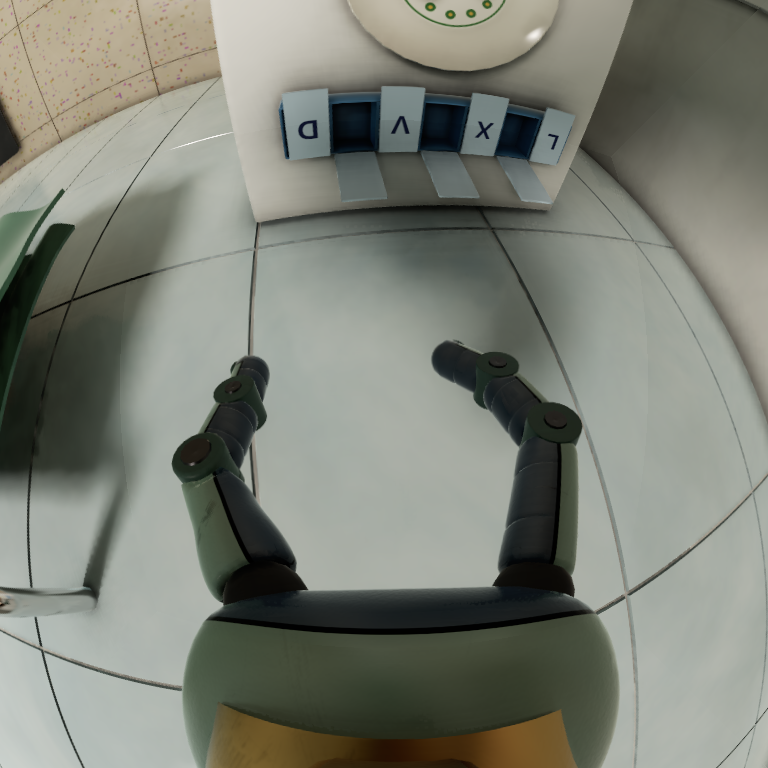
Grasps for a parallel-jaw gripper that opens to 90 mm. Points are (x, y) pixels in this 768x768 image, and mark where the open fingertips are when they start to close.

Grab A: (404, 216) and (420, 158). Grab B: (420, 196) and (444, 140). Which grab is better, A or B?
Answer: B

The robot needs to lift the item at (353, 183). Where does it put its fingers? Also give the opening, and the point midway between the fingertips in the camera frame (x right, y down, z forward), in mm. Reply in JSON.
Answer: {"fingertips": [[481, 163], [557, 176]], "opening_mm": 69, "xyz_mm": [101, -156, 196]}

